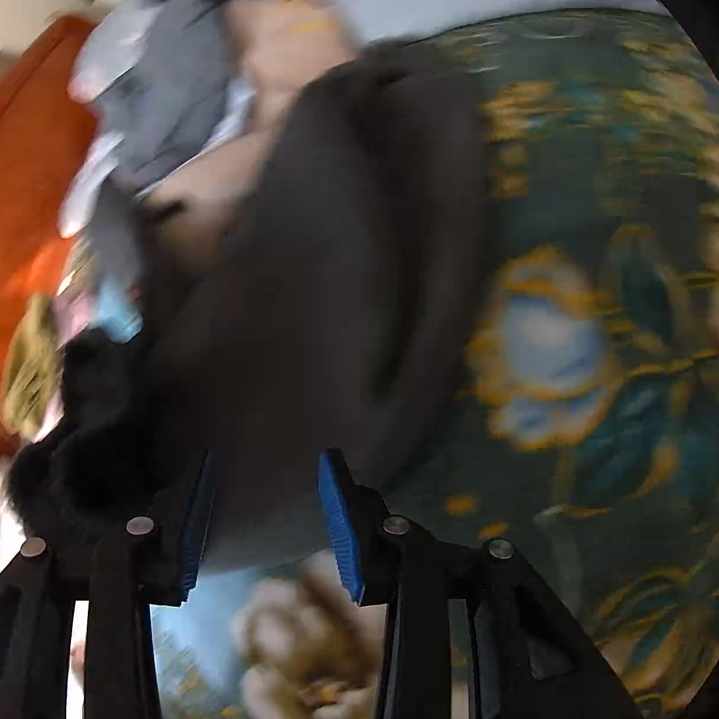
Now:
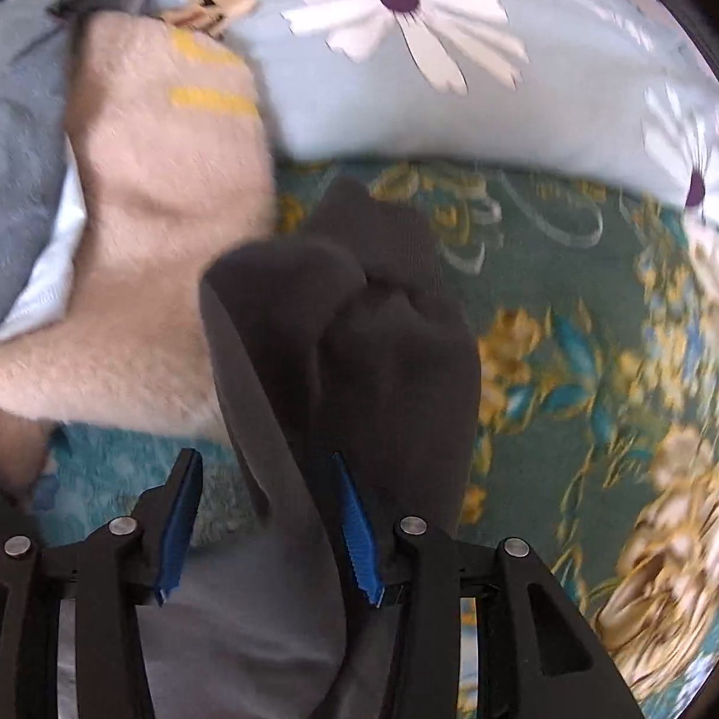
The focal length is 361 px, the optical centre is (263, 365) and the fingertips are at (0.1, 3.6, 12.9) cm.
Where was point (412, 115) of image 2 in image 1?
[429, 8]
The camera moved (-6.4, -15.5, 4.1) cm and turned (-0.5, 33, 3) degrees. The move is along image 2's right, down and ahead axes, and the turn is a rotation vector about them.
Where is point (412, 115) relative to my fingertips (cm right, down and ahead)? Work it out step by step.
Same point in image 1: (429, 8)
Lens distortion: too large to triangulate
Depth by eye ≈ 15.2 cm
Right of the camera ≈ 8.3 cm
Down from the camera ≈ -14.0 cm
Offset = (right, down, depth) - fingertips = (8.3, -14.0, 15.2) - (0.1, 3.6, 12.9) = (8.2, -17.6, 2.3) cm
Would closing now pinch that exact spot? no
